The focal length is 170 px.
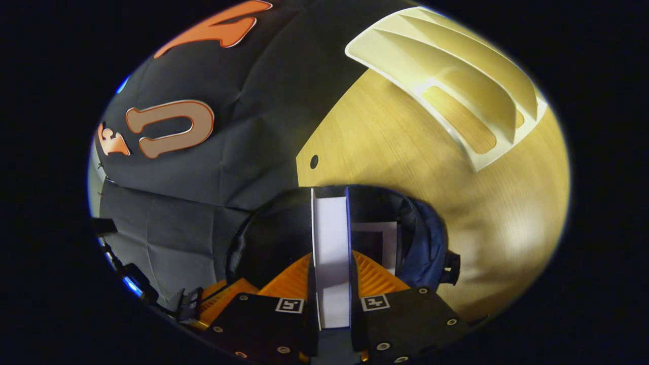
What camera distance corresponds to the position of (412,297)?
0.059m

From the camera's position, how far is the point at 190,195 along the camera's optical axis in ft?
2.046

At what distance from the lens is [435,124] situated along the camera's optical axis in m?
0.222

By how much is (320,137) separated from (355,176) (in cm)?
27.5

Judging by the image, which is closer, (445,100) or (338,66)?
(445,100)

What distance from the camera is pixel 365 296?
0.241 feet

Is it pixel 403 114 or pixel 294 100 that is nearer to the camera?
pixel 403 114

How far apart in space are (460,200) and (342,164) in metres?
0.320

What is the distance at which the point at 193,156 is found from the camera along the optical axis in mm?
495

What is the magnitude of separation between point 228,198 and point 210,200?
10.7 centimetres

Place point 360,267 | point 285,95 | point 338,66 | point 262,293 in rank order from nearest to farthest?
point 262,293 → point 360,267 → point 338,66 → point 285,95

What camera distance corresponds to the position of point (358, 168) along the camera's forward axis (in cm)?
39.1

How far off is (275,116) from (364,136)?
12.65 inches

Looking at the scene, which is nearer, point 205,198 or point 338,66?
point 338,66

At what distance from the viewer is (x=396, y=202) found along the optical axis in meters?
0.243

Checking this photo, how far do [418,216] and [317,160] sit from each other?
0.435m

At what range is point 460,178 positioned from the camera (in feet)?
0.610

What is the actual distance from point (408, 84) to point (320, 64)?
0.264 m

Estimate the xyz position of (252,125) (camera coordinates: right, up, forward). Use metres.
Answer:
(-0.261, 0.246, 0.509)

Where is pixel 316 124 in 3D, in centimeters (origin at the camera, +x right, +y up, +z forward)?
(-3.4, 27.3, 60.6)

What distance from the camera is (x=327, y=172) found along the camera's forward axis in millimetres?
509

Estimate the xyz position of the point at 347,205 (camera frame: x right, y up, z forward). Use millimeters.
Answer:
(21, -20, 150)

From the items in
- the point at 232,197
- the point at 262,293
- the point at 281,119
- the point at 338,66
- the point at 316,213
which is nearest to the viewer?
the point at 262,293
